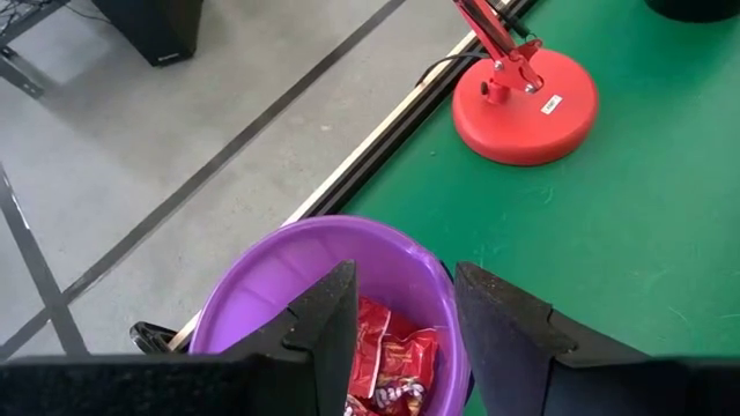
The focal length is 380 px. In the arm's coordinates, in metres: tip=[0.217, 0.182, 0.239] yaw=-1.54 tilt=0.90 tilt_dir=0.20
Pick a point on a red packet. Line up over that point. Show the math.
Red packet: at (409, 354)
Where the gripper would land: (441, 363)
Gap right in the picture ≈ -0.023 m
Gap up in the picture ≈ 0.008 m
Picture right, in the arm's axes = (cos(yaw), sin(yaw)) = (cos(-1.54), sin(-1.54)) = (0.031, -1.000)
Picture up, in the arm's axes = (-sin(yaw), cos(yaw)) = (1.000, 0.031)
Move = gap right × picture right + gap up × picture up = -0.023 × (0.031, -1.000) + 0.008 × (1.000, 0.031) = (0.007, 0.023) m
Goal = tip + move = (0.217, 0.182) + (0.007, 0.023) = (0.224, 0.205) m
Distance to move = √(0.007² + 0.023²) = 0.024 m
Lined up before moving (within 0.02 m)? 0.024 ≥ 0.02, so no
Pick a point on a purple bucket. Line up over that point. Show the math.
Purple bucket: at (405, 281)
Where the gripper would land: (441, 363)
Gap right in the picture ≈ -0.019 m
Gap up in the picture ≈ 0.051 m
Picture right, in the arm's axes = (cos(yaw), sin(yaw)) = (cos(-1.54), sin(-1.54)) = (0.031, -1.000)
Picture up, in the arm's axes = (-sin(yaw), cos(yaw)) = (1.000, 0.031)
Move = gap right × picture right + gap up × picture up = -0.019 × (0.031, -1.000) + 0.051 × (1.000, 0.031) = (0.050, 0.021) m
Goal = tip + move = (0.217, 0.182) + (0.050, 0.021) = (0.267, 0.203) m
Distance to move = √(0.050² + 0.021²) = 0.054 m
Lined up before moving (within 0.02 m)? 0.054 ≥ 0.02, so no
